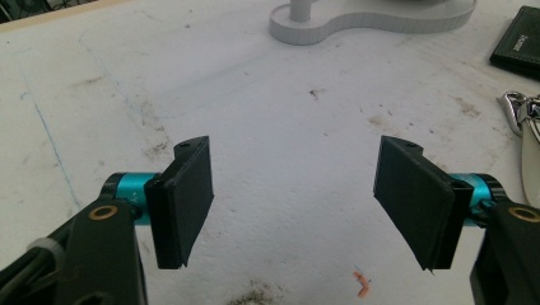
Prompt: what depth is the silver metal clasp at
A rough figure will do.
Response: approximately 0.20 m

